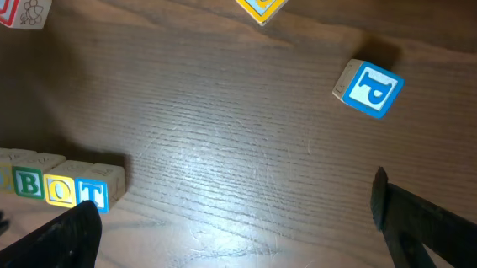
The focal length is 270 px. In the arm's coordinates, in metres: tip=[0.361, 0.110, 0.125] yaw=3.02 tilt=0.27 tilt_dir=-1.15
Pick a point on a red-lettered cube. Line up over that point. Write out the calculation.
Red-lettered cube: at (13, 2)
Going straight down, the gripper lands at: (252, 125)
Gap right in the image ≈ -0.173 m
Gap up in the image ≈ 0.094 m
Image right, in the arm's axes = (cos(yaw), sin(yaw)) = (cos(3.02), sin(3.02)) = (-0.993, 0.121)
Image up, in the arm's axes = (-sin(yaw), cos(yaw)) = (-0.121, -0.993)
Move = gap right * image right + gap up * image up = -0.173 * (-0.993, 0.121) + 0.094 * (-0.121, -0.993) = (0.160, -0.114) m
New position = tip + move = (0.361, 0.110) + (0.160, -0.114) = (0.521, -0.004) m
Length of the move = sqrt(0.160^2 + (-0.114)^2) = 0.196 m
Lined up before the move (within 0.02 m)? 0.196 >= 0.02, so no
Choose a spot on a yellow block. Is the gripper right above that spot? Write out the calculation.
Yellow block: at (58, 183)
Going straight down, the gripper lands at: (252, 125)
Gap right in the image ≈ -0.164 m
Gap up in the image ≈ -0.051 m
Image right, in the arm's axes = (cos(yaw), sin(yaw)) = (cos(3.02), sin(3.02)) = (-0.993, 0.121)
Image up, in the arm's axes = (-sin(yaw), cos(yaw)) = (-0.121, -0.993)
Move = gap right * image right + gap up * image up = -0.164 * (-0.993, 0.121) + (-0.051) * (-0.121, -0.993) = (0.169, 0.031) m
New position = tip + move = (0.361, 0.110) + (0.169, 0.031) = (0.530, 0.141) m
Length of the move = sqrt(0.169^2 + 0.031^2) = 0.172 m
Lined up (within 0.02 m)? 0.172 >= 0.02, so no
